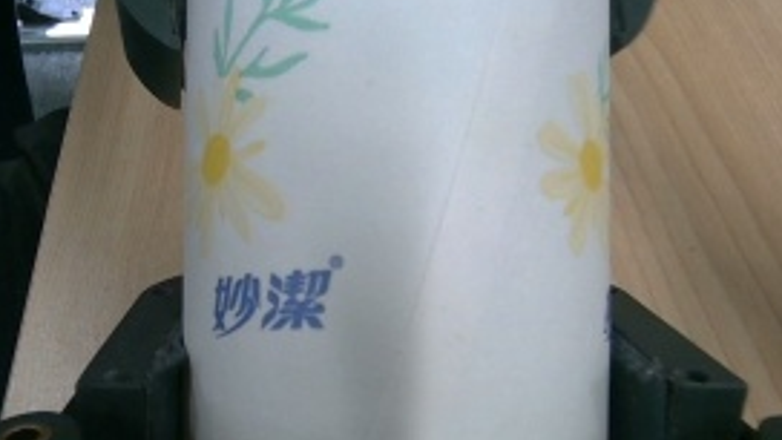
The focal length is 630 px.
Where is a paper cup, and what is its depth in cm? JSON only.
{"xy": [395, 107], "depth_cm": 6.6}
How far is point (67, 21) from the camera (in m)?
1.170
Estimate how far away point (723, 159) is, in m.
0.215
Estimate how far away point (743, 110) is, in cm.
22.8
